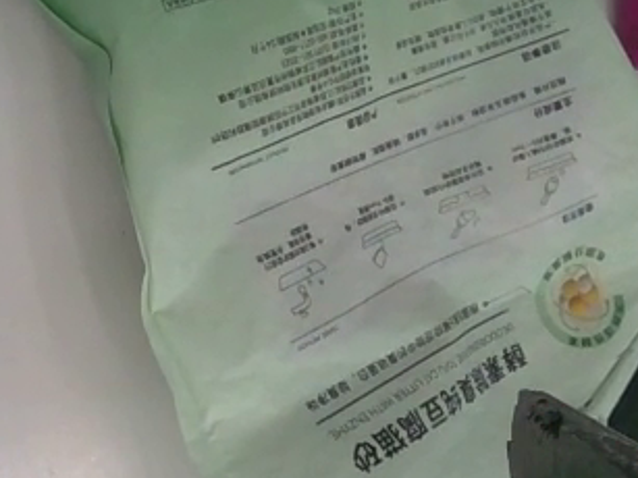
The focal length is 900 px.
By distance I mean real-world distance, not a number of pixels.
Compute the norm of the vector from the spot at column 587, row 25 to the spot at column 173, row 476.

27 cm

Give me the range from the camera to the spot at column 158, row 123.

32 cm

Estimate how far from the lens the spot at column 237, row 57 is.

33 cm

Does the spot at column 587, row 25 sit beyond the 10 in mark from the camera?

yes

